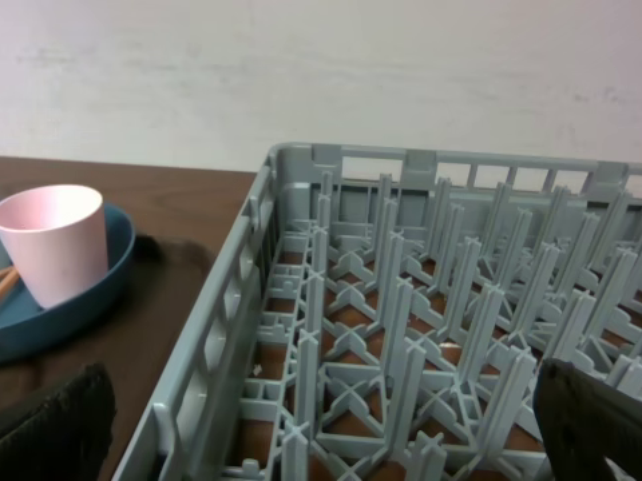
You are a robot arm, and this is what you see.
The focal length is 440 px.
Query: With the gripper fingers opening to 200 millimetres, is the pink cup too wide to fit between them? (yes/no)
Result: no
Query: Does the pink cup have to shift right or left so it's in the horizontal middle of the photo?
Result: right
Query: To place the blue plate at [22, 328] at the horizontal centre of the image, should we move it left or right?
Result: right
